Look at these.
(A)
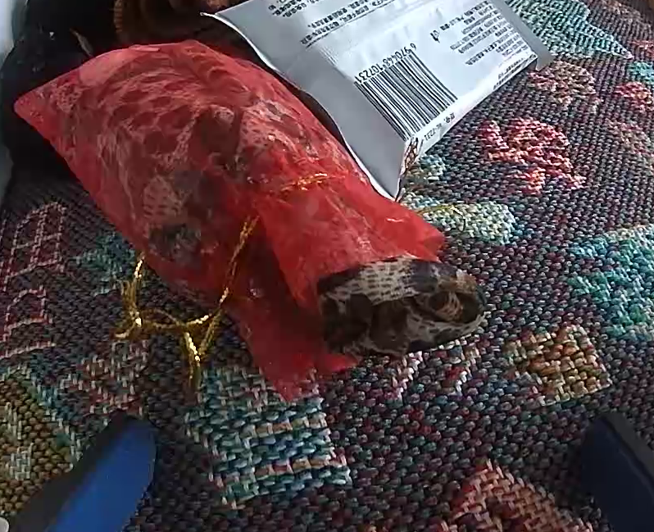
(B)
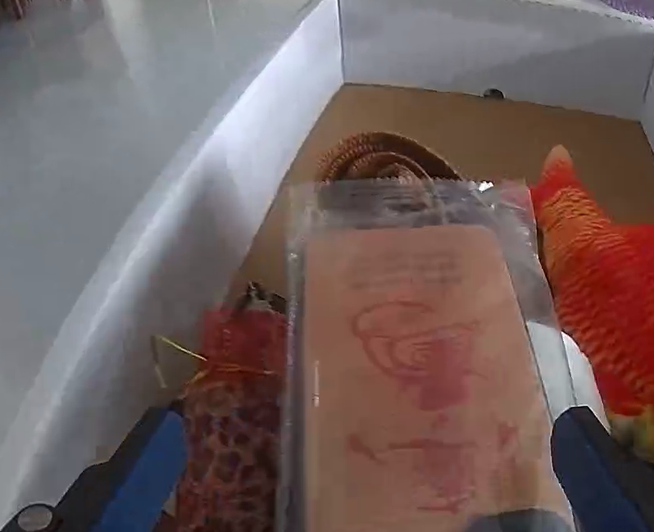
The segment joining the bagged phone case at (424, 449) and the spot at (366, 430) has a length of 1.7 cm.
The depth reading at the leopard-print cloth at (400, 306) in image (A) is 8.8 cm.
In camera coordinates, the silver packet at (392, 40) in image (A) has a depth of 15.8 cm.
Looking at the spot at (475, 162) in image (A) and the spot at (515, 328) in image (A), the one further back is the spot at (475, 162) in image (A).
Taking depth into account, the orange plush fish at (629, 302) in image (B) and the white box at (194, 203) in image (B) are 22.4 cm apart.
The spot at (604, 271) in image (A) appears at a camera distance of 13.6 cm.
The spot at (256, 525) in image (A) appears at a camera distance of 9.9 cm.
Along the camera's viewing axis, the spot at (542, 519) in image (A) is 9.4 cm out.
